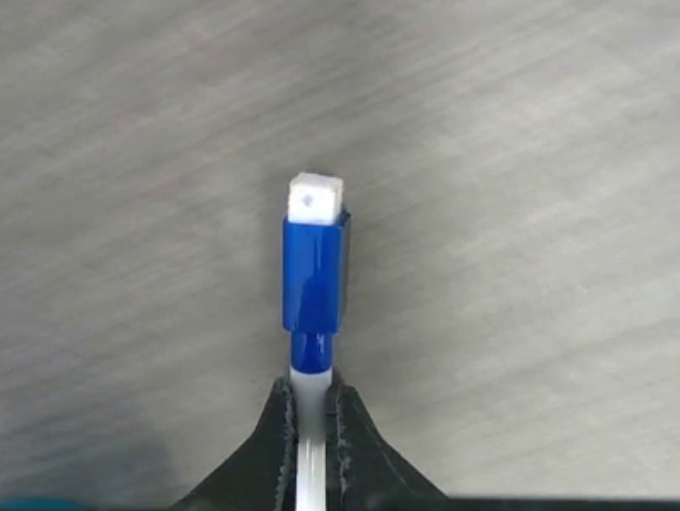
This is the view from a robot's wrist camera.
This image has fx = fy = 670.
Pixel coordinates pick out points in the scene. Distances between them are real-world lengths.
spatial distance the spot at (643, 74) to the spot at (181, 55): 8.8 centimeters
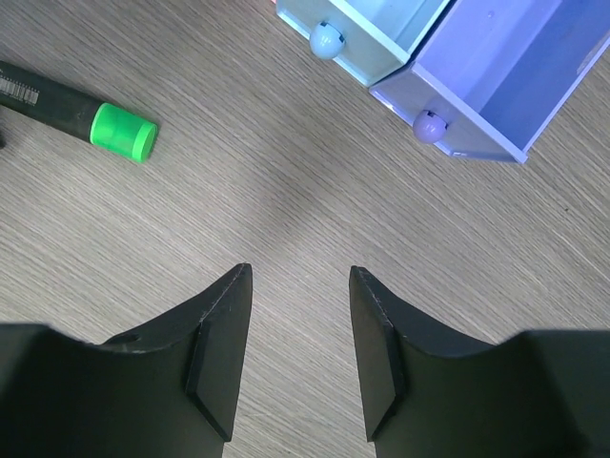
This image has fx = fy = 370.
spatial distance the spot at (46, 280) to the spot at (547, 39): 36.3 centimeters
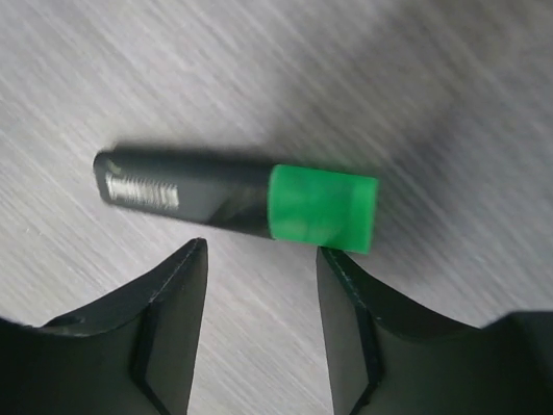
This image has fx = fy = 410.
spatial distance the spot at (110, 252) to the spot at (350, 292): 13.5 centimeters
